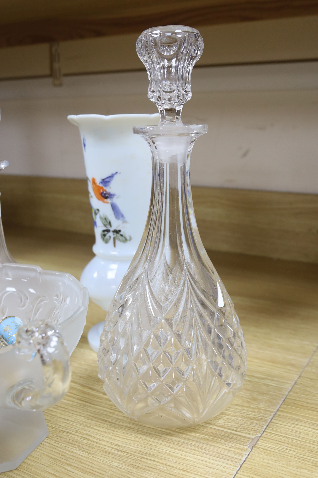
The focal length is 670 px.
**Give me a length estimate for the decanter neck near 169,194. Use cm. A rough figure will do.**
11

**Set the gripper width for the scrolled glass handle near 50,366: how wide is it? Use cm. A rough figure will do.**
3

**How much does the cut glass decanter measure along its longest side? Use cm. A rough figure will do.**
31

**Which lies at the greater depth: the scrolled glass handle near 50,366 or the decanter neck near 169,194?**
decanter neck

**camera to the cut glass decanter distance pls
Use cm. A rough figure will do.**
53

